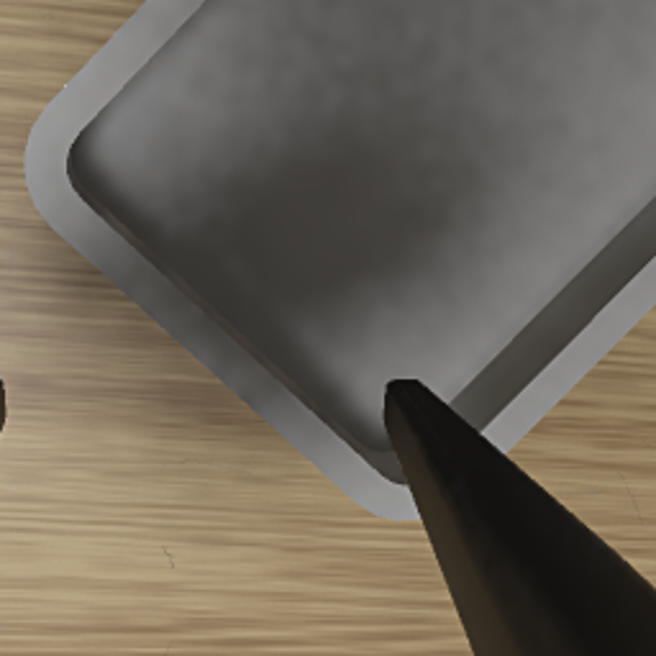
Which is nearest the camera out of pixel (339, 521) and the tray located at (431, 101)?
the tray located at (431, 101)
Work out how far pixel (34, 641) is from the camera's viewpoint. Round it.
approximately 19 centimetres
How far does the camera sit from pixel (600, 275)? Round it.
approximately 18 centimetres
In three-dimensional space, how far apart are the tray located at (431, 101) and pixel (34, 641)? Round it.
approximately 15 centimetres
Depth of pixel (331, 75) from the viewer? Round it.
approximately 16 centimetres
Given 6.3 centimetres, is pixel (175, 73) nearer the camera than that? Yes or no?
no
